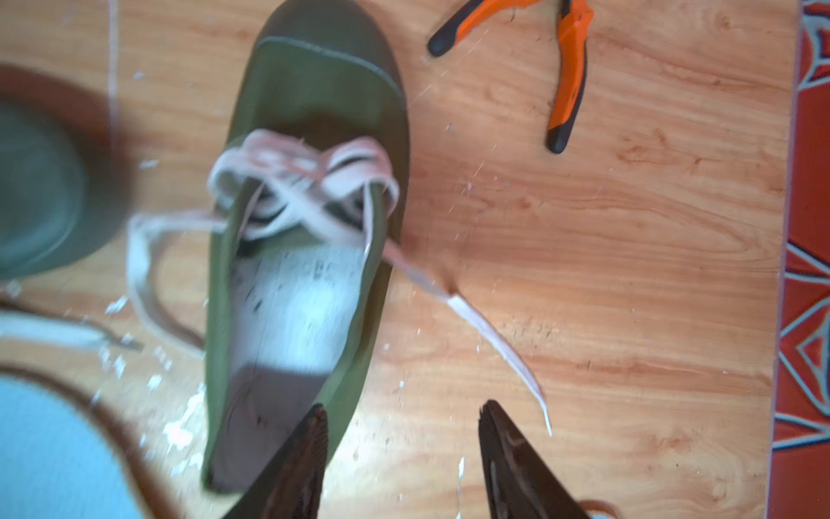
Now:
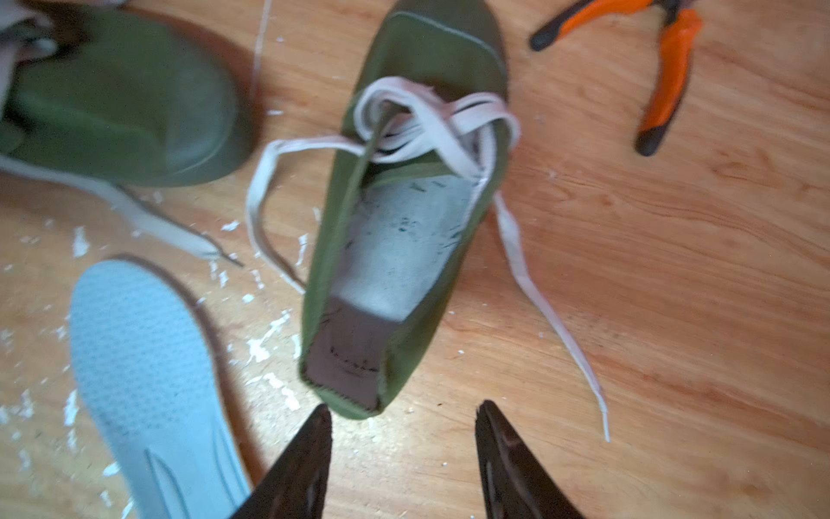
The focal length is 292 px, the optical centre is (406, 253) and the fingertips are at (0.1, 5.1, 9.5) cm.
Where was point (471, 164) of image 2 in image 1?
[348, 233]
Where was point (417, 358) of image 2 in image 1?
[352, 406]
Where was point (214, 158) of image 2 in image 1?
[70, 238]
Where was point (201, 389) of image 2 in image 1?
[113, 497]
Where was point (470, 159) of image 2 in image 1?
[346, 229]
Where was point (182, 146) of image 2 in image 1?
[20, 235]
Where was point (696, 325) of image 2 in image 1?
[617, 308]
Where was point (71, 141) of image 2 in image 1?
out of view
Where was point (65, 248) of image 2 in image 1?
out of view
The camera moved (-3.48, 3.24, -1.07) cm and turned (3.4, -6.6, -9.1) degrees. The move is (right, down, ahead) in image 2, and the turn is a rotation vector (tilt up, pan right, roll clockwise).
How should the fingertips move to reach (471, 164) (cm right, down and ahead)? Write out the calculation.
Same point in image 1: (348, 233)
Lens distortion: small
Corrected for the turn = (348, 233) rotated by (-3.4, 6.6, 9.1) degrees = (385, 244)
Disparity in x = 385 - 471 = -86 px
Pixels from centre = 385 - 406 = -21 px
Depth = (focal length · move right - pixels from centre · move ahead) / disparity = (292 · (-3.48) - (-21) · (-1.07)) / (-86) = (-1016.16 - 22.47) / (-86) = -1038.63 / (-86) = 12.1 cm
Right of the camera ≈ 2.7 cm
Down from the camera ≈ -3.4 cm
From the fingertips = (right, down, depth) - fingertips = (2.7, -3.4, 12.1) - (0.1, 5.1, 9.5) = (2.6, -8.5, 2.6) cm
If I closed now, would that point be between the fingertips? no
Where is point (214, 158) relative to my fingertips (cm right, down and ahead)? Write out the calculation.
Same point in image 1: (70, 238)
Lens distortion: small
Corrected for the turn = (70, 238) rotated by (-3.4, 6.6, 9.1) degrees = (145, 212)
Disparity in x = 145 - 214 = -69 px
Pixels from centre = 145 - 406 = -261 px
Depth = (focal length · move right - pixels from centre · move ahead) / disparity = (292 · (-3.48) - (-261) · (-1.07)) / (-69) = (-1016.16 - 279.27) / (-69) = -1295.43 / (-69) = 18.8 cm
Right of the camera ≈ -12.4 cm
Down from the camera ≈ -5.7 cm
From the fingertips = (right, down, depth) - fingertips = (-12.4, -5.7, 18.8) - (0.1, 5.1, 9.5) = (-12.5, -10.8, 9.3) cm
If I closed now, would that point be between the fingertips? no
